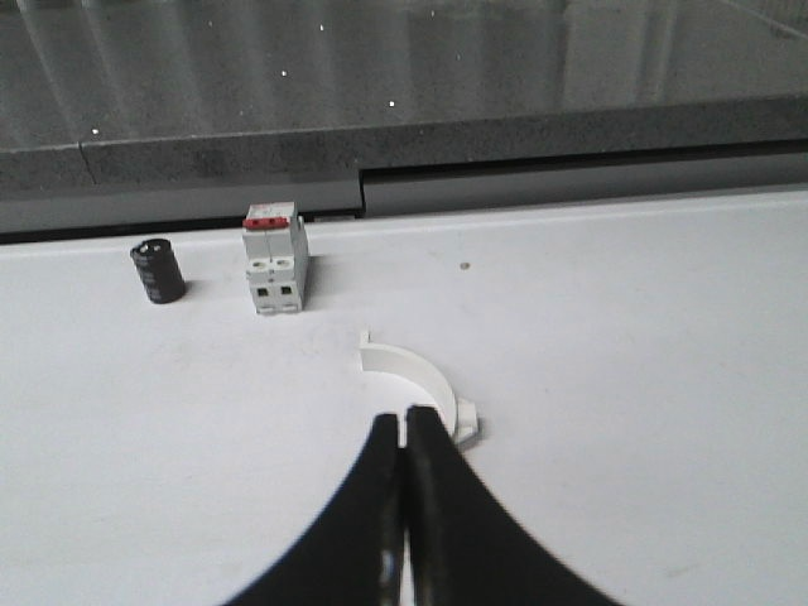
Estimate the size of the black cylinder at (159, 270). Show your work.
True span ≈ 5.1 cm
Endpoints: (146, 240), (172, 300)
Span in pixels = √((172 - 146)² + (300 - 240)²) = 65 px
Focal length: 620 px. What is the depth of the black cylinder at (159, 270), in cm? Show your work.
Depth = focal length · true span / span in pixels = 620 · 5.1 / 65 = 48.6 cm
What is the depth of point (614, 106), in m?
0.53
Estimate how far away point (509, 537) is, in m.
0.07
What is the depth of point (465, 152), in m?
0.54
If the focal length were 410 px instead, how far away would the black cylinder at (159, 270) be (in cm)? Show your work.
Depth = focal length · true span / span in pixels = 410 · 5.1 / 65 = 32.2 cm
